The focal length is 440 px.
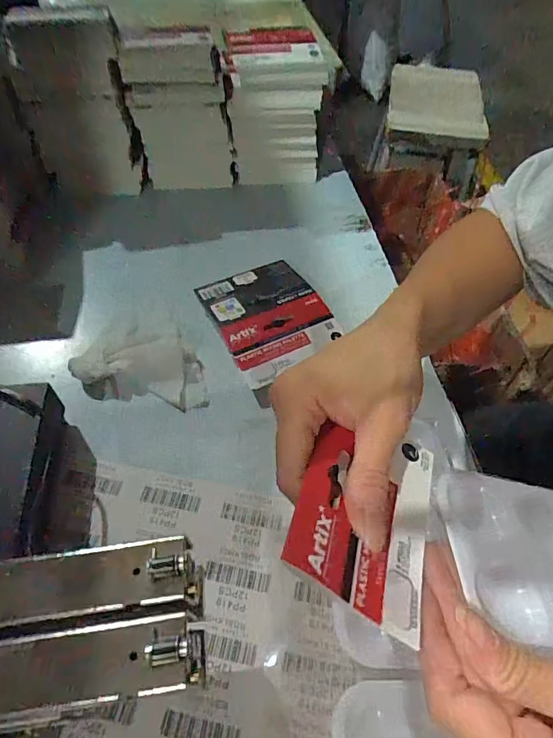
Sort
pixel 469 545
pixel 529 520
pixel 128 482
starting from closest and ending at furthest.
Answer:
pixel 469 545 → pixel 529 520 → pixel 128 482

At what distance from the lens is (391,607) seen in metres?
0.172

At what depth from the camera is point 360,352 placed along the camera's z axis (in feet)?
0.700

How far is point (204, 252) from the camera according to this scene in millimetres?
476

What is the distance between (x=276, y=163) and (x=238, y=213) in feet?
0.289

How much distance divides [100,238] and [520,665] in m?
0.488

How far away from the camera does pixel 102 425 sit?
1.150 feet

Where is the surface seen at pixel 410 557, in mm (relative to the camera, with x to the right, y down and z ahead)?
(58, 82, 191)

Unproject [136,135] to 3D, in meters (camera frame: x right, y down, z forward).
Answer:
(-0.160, -0.268, 0.503)

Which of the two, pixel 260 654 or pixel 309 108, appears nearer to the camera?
pixel 260 654

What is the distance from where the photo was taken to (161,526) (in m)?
0.306

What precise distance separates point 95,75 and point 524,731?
22.94 inches

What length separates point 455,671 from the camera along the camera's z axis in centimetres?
16.6

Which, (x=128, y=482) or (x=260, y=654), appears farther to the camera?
(x=128, y=482)

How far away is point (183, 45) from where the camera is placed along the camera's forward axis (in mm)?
454

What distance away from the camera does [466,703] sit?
15.5cm

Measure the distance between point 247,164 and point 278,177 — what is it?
44 mm

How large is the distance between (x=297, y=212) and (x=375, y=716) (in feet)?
1.547

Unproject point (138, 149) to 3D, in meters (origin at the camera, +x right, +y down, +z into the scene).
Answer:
(-0.162, -0.258, 0.515)

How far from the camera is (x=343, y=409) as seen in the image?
20.1 cm

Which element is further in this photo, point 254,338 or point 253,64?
point 253,64

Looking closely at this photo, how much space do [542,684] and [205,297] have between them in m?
0.356

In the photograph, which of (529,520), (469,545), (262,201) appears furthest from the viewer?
(262,201)
